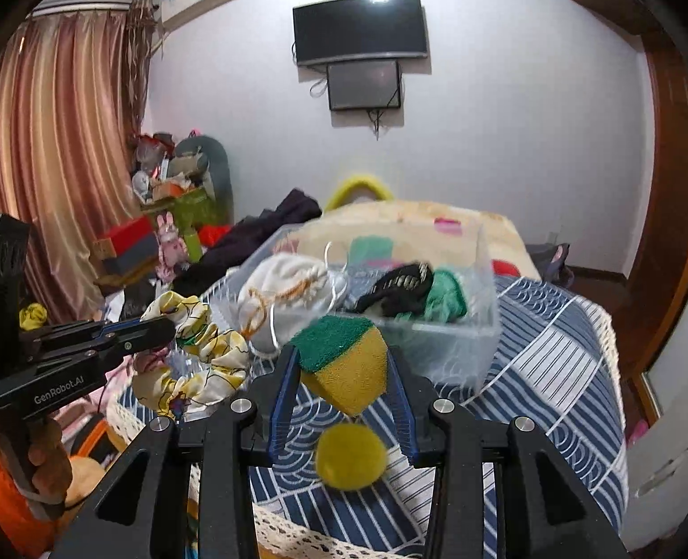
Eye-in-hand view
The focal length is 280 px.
Looking at this photo, what's the depth of the surface at (279,197) (inches)? Answer in a sentence. -> Looking through the camera, the surface at (279,197) is about 68.4 in away.
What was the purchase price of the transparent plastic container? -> The photo cannot show that.
Which one's further back, the white pouch at (284,281) or the yellow ball at (350,455)? Answer in a sentence. -> Of the white pouch at (284,281) and the yellow ball at (350,455), the one farther from the camera is the white pouch.
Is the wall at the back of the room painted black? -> No, the wall at the back of the room is pale.
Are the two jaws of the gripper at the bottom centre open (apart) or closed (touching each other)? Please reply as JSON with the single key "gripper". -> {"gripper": "open"}
What depth would a depth sensor at the camera report for the blue patterned tablecloth at (547,348) (inches)? Answer in a sentence. -> From where the picture was taken, the blue patterned tablecloth at (547,348) is about 8.1 in away.
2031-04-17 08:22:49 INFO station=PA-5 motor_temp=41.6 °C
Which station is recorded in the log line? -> PA-5
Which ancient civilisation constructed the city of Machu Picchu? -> The Inca civilisation
